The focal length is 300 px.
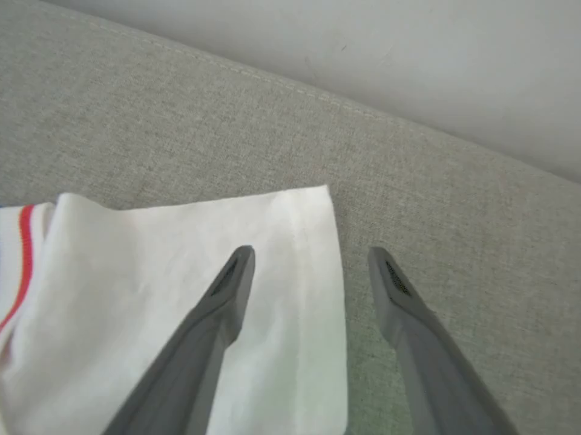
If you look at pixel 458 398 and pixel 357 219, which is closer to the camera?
pixel 458 398

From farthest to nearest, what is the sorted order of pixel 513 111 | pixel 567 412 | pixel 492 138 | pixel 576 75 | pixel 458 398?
1. pixel 492 138
2. pixel 513 111
3. pixel 576 75
4. pixel 567 412
5. pixel 458 398

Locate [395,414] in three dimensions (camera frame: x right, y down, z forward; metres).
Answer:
(0.040, 0.076, 0.111)

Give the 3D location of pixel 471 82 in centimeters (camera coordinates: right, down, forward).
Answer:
(12.2, -9.2, 19.3)

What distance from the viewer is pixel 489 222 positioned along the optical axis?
0.474ft

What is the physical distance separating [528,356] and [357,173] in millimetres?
114

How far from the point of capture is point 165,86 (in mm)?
173

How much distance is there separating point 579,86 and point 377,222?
0.155m

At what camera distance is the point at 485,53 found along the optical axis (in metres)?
0.169

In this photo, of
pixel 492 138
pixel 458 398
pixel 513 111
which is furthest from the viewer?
pixel 492 138

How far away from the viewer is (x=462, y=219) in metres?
0.145

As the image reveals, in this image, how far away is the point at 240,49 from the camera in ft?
0.826

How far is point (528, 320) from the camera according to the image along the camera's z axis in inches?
4.93

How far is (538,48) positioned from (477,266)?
129 mm

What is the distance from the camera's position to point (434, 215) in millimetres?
146

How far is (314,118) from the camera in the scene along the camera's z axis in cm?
17.2

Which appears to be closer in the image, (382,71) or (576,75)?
(576,75)

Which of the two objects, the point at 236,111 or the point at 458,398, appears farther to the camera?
the point at 236,111

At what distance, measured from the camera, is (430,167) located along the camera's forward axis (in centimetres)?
16.0

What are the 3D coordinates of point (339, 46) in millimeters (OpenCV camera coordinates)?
(34, -122, 210)

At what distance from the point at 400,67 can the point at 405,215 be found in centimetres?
12.3

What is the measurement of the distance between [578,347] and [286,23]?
0.252m

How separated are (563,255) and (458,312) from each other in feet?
0.225
